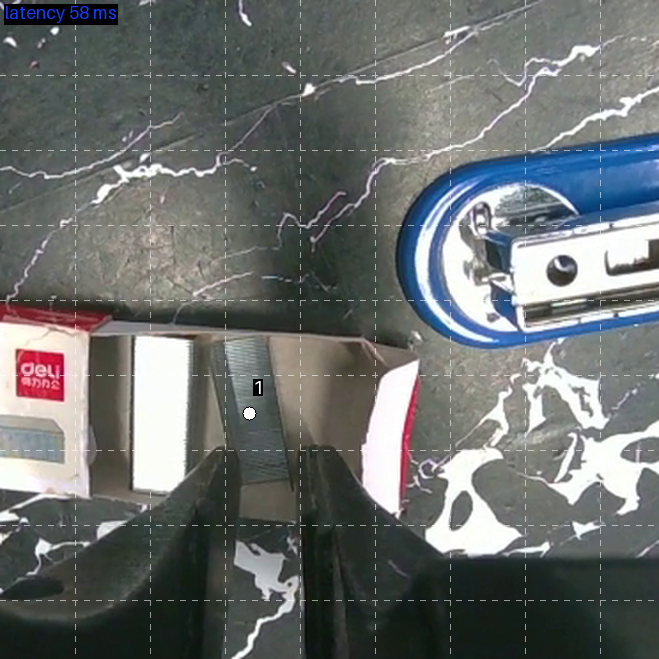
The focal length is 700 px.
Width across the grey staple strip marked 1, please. approximately 1.3 cm
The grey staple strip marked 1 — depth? approximately 15.2 cm
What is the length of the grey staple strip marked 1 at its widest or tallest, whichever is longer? approximately 3.3 cm
